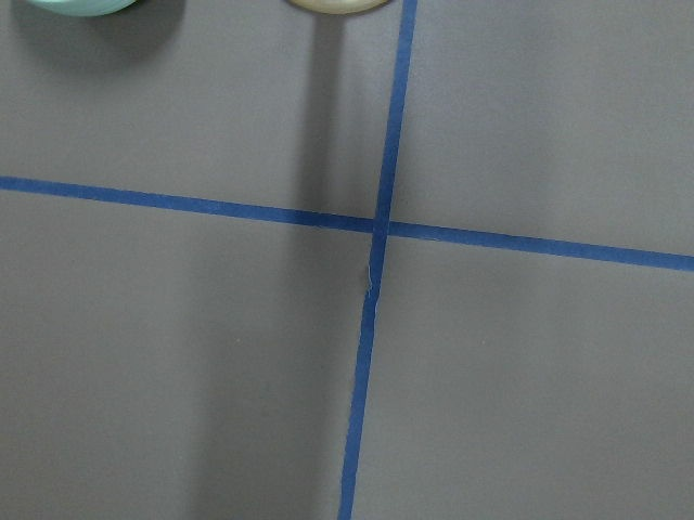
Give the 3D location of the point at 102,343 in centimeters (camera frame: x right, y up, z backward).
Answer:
(-17.6, -6.1, -35.8)

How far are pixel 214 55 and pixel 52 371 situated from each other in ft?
0.839

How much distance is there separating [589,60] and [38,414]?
0.462 metres

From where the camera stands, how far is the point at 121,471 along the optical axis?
0.352 m

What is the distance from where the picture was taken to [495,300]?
343mm

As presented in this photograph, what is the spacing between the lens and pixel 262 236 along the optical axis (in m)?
0.355

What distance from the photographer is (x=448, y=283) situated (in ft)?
1.134

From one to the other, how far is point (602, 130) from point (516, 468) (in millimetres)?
238

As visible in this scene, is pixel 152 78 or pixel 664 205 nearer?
pixel 664 205

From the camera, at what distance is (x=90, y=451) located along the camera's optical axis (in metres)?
0.354

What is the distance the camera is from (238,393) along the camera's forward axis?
35.1cm

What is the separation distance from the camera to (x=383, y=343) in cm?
34.6

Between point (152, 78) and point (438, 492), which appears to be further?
point (152, 78)

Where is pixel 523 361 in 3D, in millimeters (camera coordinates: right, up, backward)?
(118, -70, -340)

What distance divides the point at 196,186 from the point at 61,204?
0.334ft

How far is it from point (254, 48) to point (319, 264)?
16.5 cm

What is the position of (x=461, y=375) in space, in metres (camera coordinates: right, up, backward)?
(0.077, -0.080, -0.342)

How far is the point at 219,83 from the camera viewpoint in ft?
1.192

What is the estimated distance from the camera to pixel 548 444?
336mm

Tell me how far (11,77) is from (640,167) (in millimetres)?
459
